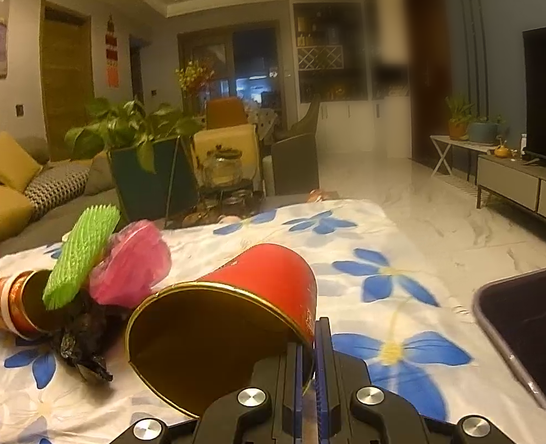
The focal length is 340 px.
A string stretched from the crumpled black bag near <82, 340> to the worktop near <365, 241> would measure 12.2 in.
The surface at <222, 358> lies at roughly 5.6 in from the camera.
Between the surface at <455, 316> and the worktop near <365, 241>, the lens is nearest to the surface at <455, 316>.
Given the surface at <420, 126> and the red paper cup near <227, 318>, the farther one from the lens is the surface at <420, 126>.
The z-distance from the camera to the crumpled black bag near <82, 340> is 9.3 in.
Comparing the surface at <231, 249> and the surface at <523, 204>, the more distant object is the surface at <523, 204>.
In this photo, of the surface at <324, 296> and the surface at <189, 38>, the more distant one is the surface at <189, 38>.
